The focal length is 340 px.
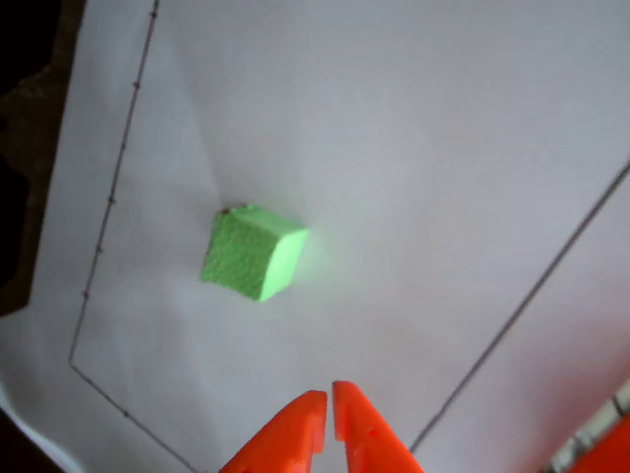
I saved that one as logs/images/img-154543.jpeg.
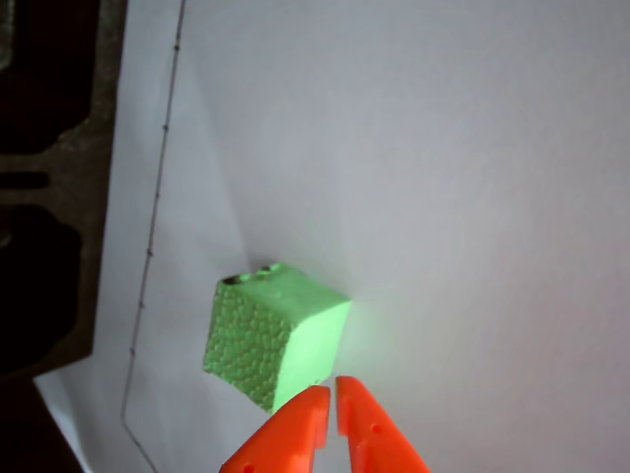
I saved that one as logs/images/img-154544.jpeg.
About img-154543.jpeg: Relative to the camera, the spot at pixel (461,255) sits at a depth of 142 mm.
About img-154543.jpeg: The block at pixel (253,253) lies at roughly 143 mm from the camera.
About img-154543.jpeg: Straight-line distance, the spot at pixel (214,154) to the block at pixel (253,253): 68 mm.
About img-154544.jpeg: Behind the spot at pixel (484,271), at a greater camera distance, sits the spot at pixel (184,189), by 71 mm.
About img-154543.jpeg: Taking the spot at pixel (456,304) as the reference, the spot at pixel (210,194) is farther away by 36 mm.
